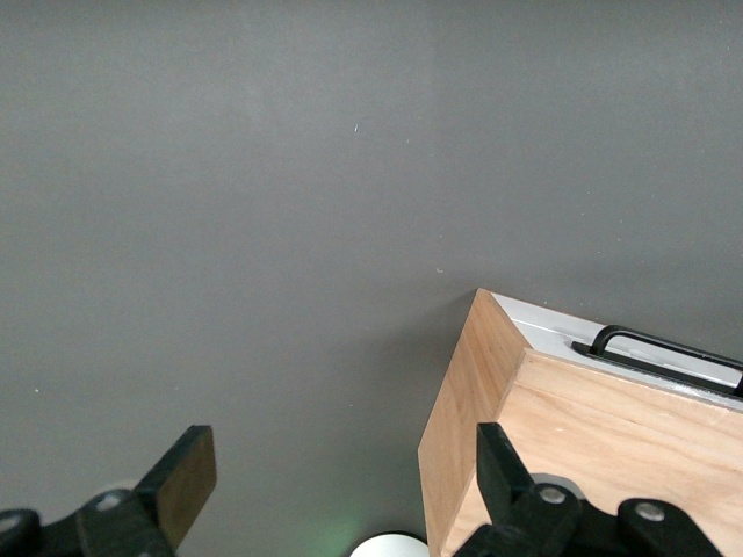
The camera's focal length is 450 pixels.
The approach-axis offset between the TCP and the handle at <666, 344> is 10.4 inches.
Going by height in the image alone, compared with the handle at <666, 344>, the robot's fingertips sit lower.
